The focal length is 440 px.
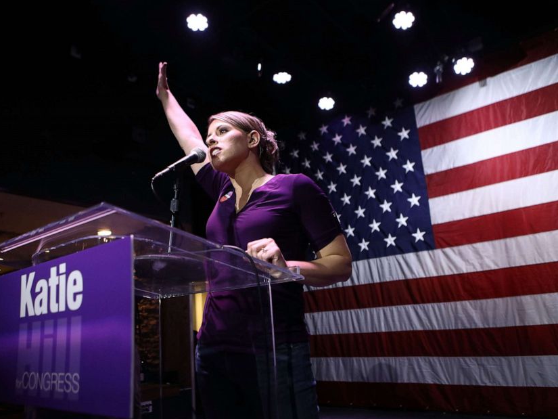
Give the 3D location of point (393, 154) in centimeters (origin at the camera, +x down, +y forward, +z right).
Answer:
(-62, 500, 129)

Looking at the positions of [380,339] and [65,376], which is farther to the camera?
[380,339]

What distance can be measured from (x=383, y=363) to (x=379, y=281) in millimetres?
850

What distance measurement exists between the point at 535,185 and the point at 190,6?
3601mm

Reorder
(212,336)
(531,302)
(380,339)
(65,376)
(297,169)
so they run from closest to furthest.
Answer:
1. (65,376)
2. (212,336)
3. (531,302)
4. (380,339)
5. (297,169)

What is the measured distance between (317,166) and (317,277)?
460cm

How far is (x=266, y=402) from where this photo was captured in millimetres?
872

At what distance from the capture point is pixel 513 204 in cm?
423

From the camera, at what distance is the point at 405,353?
15.0 ft

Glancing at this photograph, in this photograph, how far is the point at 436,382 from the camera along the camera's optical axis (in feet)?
14.3

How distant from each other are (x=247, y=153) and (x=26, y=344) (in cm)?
78

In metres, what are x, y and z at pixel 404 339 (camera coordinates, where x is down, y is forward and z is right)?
(1.34, 4.59, 1.29)

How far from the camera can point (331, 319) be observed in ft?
16.7

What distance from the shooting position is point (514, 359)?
4.01 meters

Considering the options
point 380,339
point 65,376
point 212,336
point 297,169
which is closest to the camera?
point 65,376

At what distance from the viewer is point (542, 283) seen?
157 inches

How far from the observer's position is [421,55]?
4844 mm

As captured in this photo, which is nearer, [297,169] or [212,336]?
[212,336]

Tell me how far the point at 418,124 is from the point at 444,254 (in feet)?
4.79

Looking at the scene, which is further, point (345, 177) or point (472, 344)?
point (345, 177)

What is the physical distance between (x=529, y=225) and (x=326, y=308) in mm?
2266

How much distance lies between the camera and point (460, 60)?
14.9 feet

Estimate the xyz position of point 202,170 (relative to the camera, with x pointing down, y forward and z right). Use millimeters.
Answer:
(-135, 1513, -267)
